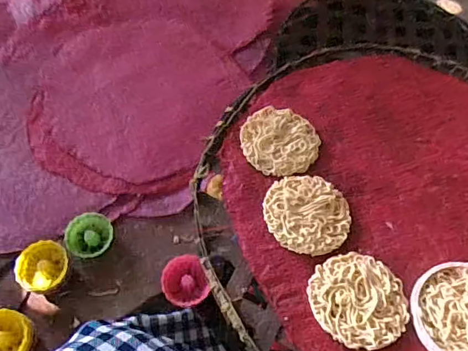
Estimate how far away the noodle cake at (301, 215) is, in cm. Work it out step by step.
Opposite edges: (263, 216), (351, 216)
True span ~ 7.9 cm
Span in pixels = 351 - 263 = 88 px
Focal length ~ 440 px
Depth = focal length * true span / span in pixels = 440 * 7.9 / 88 = 39.5 cm
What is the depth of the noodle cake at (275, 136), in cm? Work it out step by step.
Opposite edges: (240, 141), (321, 141)
True span ~ 8.1 cm
Span in pixels = 321 - 240 = 81 px
Depth = focal length * true span / span in pixels = 440 * 8.1 / 81 = 44.0 cm
